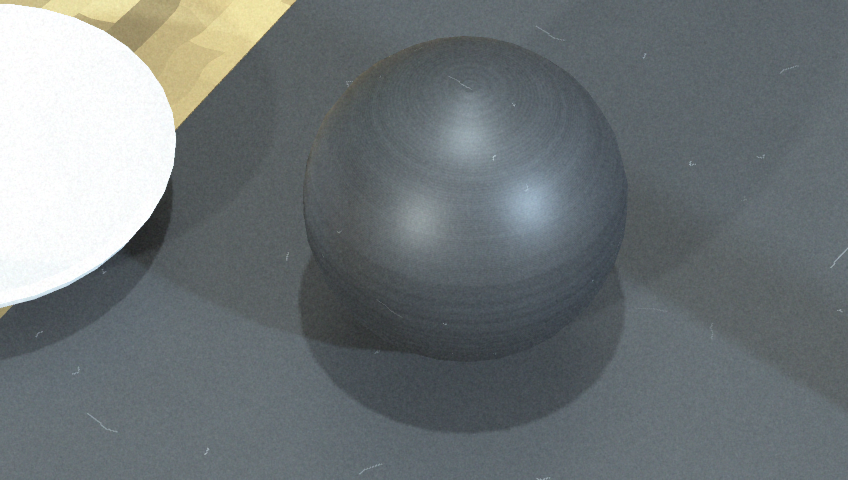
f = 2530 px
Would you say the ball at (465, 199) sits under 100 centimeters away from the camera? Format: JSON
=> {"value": true}
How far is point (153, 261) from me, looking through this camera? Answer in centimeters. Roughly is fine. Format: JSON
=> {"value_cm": 55}
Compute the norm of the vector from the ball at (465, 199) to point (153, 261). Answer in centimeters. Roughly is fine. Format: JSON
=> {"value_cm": 9}
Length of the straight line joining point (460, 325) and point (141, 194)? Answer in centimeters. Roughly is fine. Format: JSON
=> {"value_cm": 9}
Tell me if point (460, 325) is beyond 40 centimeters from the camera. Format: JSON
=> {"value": true}
